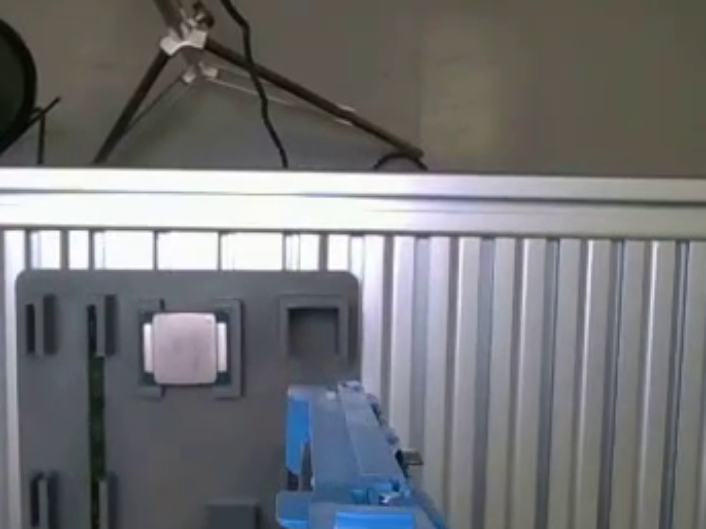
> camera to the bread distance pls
Not found
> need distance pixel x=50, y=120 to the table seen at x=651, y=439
1.023 m
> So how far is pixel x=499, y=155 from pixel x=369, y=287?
0.871 m
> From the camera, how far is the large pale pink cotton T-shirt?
No large pale pink cotton T-shirt in this image
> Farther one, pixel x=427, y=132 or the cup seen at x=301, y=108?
Can't see any cup
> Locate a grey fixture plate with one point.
x=241, y=439
